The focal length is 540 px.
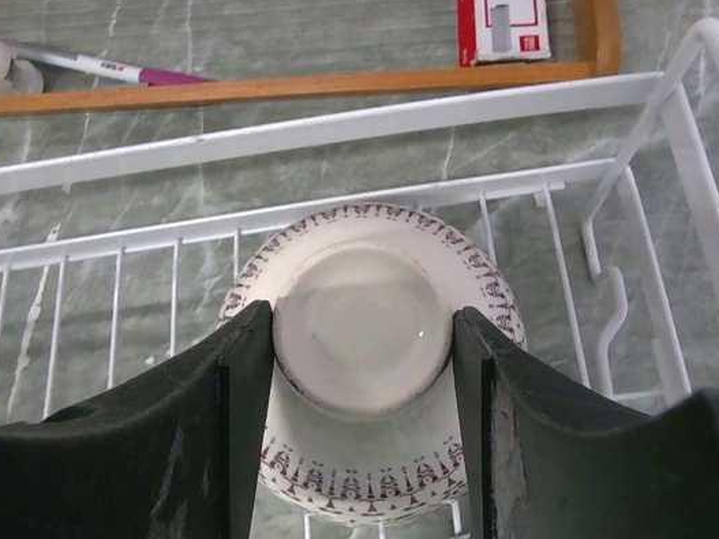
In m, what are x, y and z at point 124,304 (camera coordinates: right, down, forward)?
(-0.119, 0.018, 0.279)

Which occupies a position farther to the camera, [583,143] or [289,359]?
[583,143]

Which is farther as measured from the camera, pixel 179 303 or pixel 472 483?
pixel 179 303

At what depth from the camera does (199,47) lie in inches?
12.71

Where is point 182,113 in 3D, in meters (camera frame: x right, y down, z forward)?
(-0.102, -0.089, 0.310)

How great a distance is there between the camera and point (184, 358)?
106mm

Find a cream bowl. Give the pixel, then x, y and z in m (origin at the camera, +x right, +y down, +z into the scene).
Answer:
(366, 339), at (0.002, 0.018, 0.144)

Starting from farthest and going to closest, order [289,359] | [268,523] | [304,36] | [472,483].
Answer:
[304,36] → [268,523] → [289,359] → [472,483]

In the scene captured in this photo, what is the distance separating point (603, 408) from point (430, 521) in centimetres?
17.6

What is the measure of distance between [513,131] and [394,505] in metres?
0.199

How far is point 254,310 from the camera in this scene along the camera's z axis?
5.57 inches

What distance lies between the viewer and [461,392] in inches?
5.25

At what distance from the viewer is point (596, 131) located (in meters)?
0.267

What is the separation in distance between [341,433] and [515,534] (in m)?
0.077

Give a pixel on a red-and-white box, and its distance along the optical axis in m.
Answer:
(501, 4), 0.269 m

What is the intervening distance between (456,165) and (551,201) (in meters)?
0.051

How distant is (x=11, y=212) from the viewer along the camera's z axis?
0.308 m

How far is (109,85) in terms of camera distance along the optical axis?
0.316 metres

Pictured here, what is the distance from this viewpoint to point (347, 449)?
0.149m
